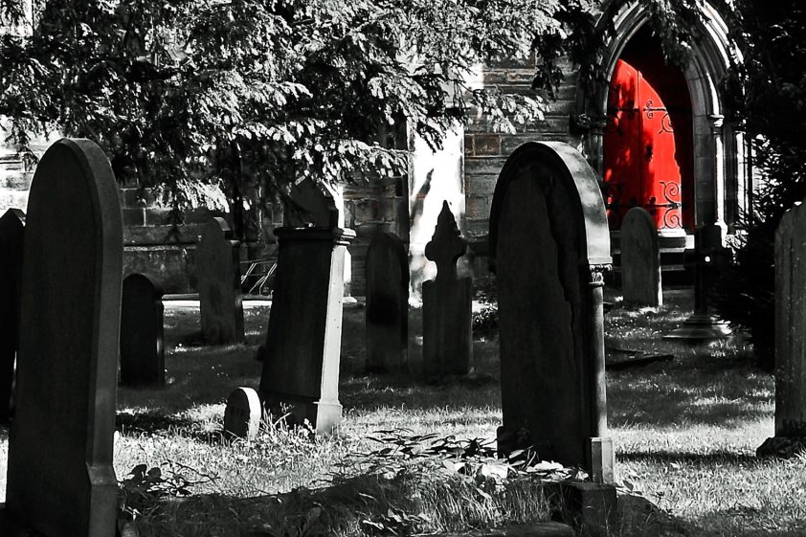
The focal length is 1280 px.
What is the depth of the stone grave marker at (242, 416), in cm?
785.9
